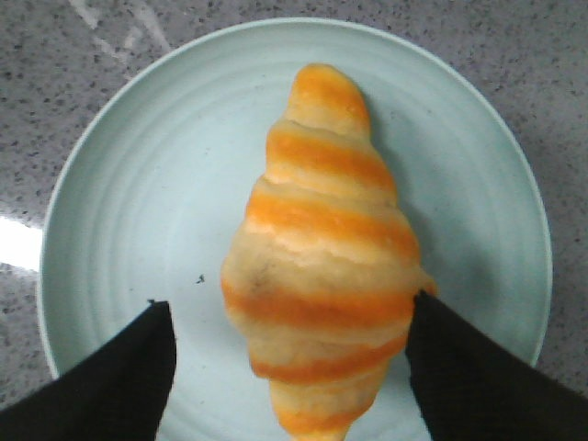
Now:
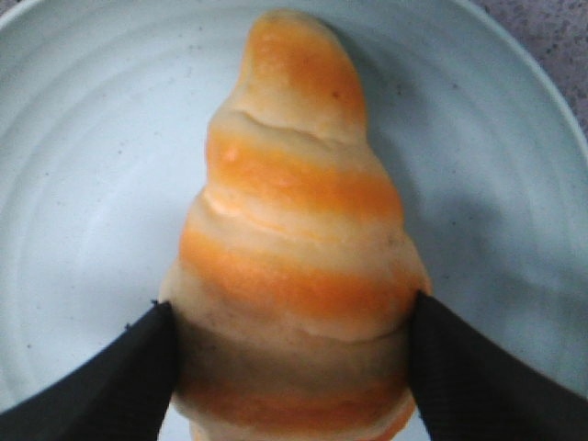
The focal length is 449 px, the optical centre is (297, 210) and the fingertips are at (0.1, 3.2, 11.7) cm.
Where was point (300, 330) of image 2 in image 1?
[327, 251]
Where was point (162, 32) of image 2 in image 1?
[240, 77]
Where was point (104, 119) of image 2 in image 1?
[198, 132]
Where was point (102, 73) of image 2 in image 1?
[201, 102]
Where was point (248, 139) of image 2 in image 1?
[296, 133]
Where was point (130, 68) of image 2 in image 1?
[218, 99]
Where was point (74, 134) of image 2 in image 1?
[179, 141]
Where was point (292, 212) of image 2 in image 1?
[323, 176]
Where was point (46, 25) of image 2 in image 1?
[174, 69]
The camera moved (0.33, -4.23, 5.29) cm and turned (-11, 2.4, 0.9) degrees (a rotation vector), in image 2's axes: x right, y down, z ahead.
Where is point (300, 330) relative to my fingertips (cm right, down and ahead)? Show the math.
In image 1: (327, 251)
Lens distortion: small
Without the rotation = (327, 251) rotated by (11, -2.4, -0.9) degrees = (308, 164)
Parallax in y = 164 - 330 = -166 px
Pixels from centre = 164 - 210 = -46 px
Depth = (focal length * move down - pixels from centre * move ahead) / parallax = (449 * (-4.23) - (-46) * 5.29) / (-166) = (-1899.27 - (-243.34)) / (-166) = -1655.93 / (-166) = 10.0 cm
Right of the camera = (x - centre x) * depth / focal length = (300 - 297) * 10.0 / 449 = 0.1 cm
Down from the camera = (y - centre y) * depth / focal length = (330 - 210) * 10.0 / 449 = 2.7 cm
From the fingertips = (right, down, depth) - fingertips = (0.1, 2.7, 10.0) - (0.1, 3.2, 11.7) = (0.0, -0.5, -1.7) cm
Between the fingers? maybe
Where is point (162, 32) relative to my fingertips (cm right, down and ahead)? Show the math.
In image 1: (240, 77)
Lens distortion: small
Without the rotation = (240, 77) rotated by (11, -2.4, -0.9) degrees = (212, -24)
Parallax in y = -24 - 32 = -56 px
Pixels from centre = -24 - 210 = -234 px
Depth = (focal length * move down - pixels from centre * move ahead) / parallax = (449 * (-4.23) - (-234) * 5.29) / (-56) = (-1899.27 - (-1237.86)) / (-56) = -661.41 / (-56) = 11.8 cm
Right of the camera = (x - centre x) * depth / focal length = (162 - 297) * 11.8 / 449 = -3.5 cm
Down from the camera = (y - centre y) * depth / focal length = (32 - 210) * 11.8 / 449 = -4.7 cm
From the fingertips = (right, down, depth) - fingertips = (-3.5, -4.7, 11.8) - (0.1, 3.2, 11.7) = (-3.6, -7.9, 0.1) cm
Between the fingers? no
